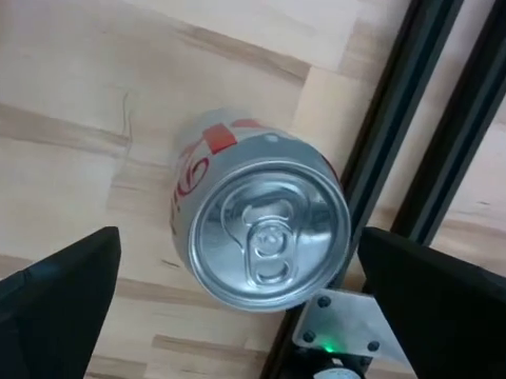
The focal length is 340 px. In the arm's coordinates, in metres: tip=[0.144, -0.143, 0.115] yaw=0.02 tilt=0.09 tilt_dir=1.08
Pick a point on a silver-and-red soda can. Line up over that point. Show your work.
Silver-and-red soda can: at (260, 227)
Where the gripper would land: (248, 238)
Gap right in the image: about 0.004 m
Gap up in the image: about 0.004 m
Image right, in the arm's axes = (cos(yaw), sin(yaw)) = (cos(0.02), sin(0.02)) = (1.000, 0.020)
Image up, in the arm's axes = (-sin(yaw), cos(yaw)) = (-0.020, 1.000)
Move = gap right * image right + gap up * image up = 0.004 * (1.000, 0.020) + 0.004 * (-0.020, 1.000) = (0.004, 0.004) m
New position = tip + move = (0.144, -0.143) + (0.004, 0.004) = (0.148, -0.139) m
Length of the move = sqrt(0.004^2 + 0.004^2) = 0.006 m
Lined up before moving (within 0.02 m)? 0.006 < 0.02, so yes
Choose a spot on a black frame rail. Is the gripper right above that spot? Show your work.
Black frame rail: at (455, 137)
Where the gripper would land: (248, 238)
Gap right in the image: about 0.153 m
Gap up in the image: about 0.018 m
Image right, in the arm's axes = (cos(yaw), sin(yaw)) = (cos(0.02), sin(0.02)) = (1.000, 0.020)
Image up, in the arm's axes = (-sin(yaw), cos(yaw)) = (-0.020, 1.000)
Move = gap right * image right + gap up * image up = 0.153 * (1.000, 0.020) + 0.018 * (-0.020, 1.000) = (0.153, 0.021) m
New position = tip + move = (0.144, -0.143) + (0.153, 0.021) = (0.297, -0.122) m
Length of the move = sqrt(0.153^2 + 0.021^2) = 0.154 m
Lined up (within 0.02 m)? 0.154 >= 0.02, so no
